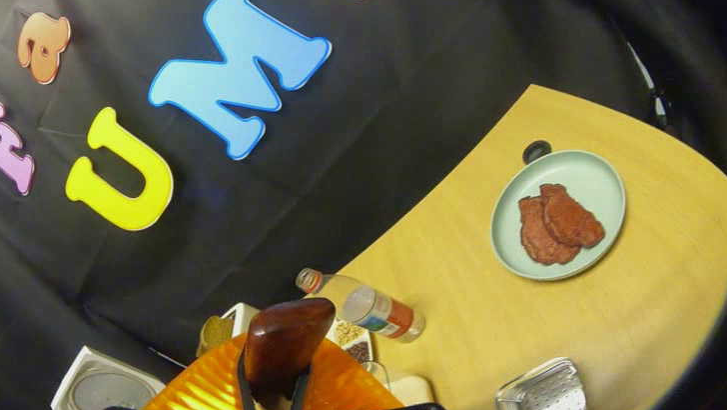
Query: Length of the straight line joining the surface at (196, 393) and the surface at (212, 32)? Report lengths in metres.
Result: 0.716 m.
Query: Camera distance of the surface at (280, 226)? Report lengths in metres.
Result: 0.744 m.
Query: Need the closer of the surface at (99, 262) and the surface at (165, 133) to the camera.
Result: The surface at (165, 133).
